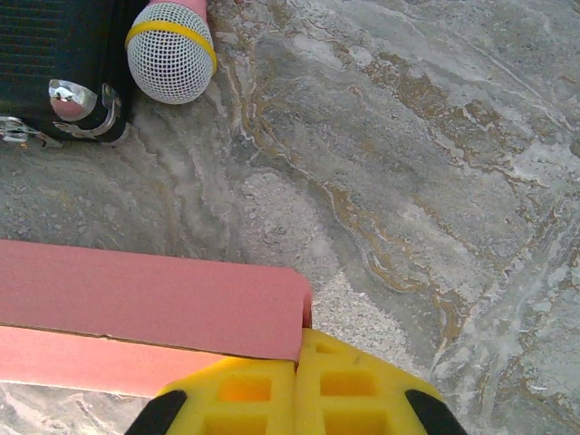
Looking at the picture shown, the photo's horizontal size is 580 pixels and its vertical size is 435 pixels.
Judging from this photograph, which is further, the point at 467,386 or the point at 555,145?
the point at 555,145

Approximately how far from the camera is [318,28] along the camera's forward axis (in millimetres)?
247

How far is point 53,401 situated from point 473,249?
0.279 m

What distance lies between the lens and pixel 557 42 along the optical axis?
0.248 metres

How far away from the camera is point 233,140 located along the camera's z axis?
0.775ft

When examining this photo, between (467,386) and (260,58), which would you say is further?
(260,58)

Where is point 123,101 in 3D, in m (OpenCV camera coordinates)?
(-0.103, -0.072, 0.216)

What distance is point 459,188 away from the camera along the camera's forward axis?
0.233 metres

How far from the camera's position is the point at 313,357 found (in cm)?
7.7

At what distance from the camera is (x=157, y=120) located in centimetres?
23.7

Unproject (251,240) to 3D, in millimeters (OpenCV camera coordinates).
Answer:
(-26, 15, 228)

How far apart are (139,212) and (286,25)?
0.164 metres

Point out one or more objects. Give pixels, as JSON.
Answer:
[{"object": "mesh-headed microphone", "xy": [170, 50]}]

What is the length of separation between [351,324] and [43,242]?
20.4 centimetres

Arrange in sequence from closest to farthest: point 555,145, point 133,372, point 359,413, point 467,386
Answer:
point 359,413
point 133,372
point 467,386
point 555,145

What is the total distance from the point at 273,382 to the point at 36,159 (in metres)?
0.245

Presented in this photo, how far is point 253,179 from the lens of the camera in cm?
23.3

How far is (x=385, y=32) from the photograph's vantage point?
24.7 centimetres
